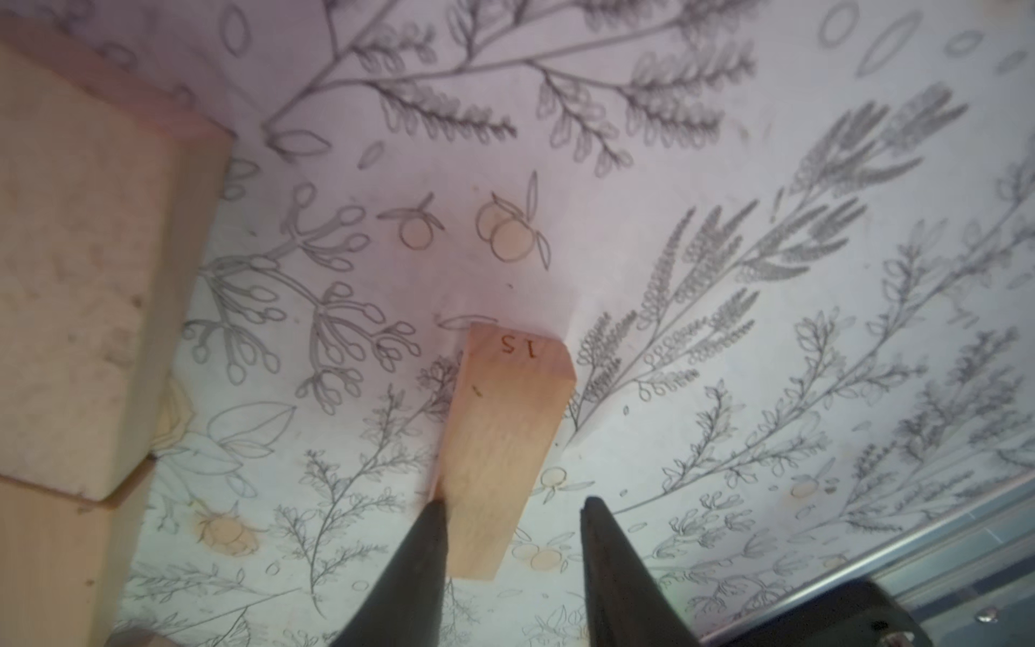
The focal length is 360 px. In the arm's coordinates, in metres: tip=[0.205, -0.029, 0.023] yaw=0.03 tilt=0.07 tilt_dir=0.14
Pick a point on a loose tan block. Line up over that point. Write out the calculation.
Loose tan block: pixel (507, 448)
Spot straight below the gripper: (513, 515)
Error right in the picture ≈ -0.001 m
Error up in the picture ≈ 0.023 m
Picture right, in the arm's axes = (cos(yaw), sin(yaw)) = (cos(0.03), sin(0.03)) = (1.000, 0.030)
Picture up, in the arm's axes = (-sin(yaw), cos(yaw)) = (-0.030, 1.000)
Move = error right * picture right + error up * picture up = -0.001 * (1.000, 0.030) + 0.023 * (-0.030, 1.000) = (-0.002, 0.023) m
New position = tip + move = (0.205, -0.029) + (-0.002, 0.023) = (0.203, -0.006) m
Distance to move = sqrt((-0.002)^2 + 0.023^2) = 0.023 m
Lined up before moving (within 0.02 m)? 0.023 >= 0.02, so no
